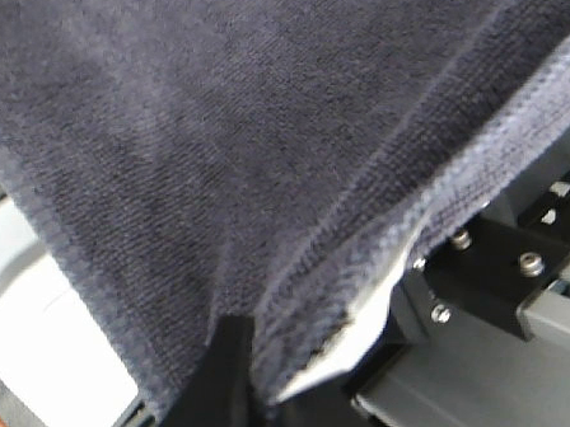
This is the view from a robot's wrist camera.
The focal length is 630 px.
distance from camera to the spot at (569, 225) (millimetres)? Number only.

442

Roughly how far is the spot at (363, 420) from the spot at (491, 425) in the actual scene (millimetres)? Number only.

323

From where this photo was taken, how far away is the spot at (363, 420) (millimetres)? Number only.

84

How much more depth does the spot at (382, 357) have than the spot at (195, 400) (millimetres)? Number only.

330

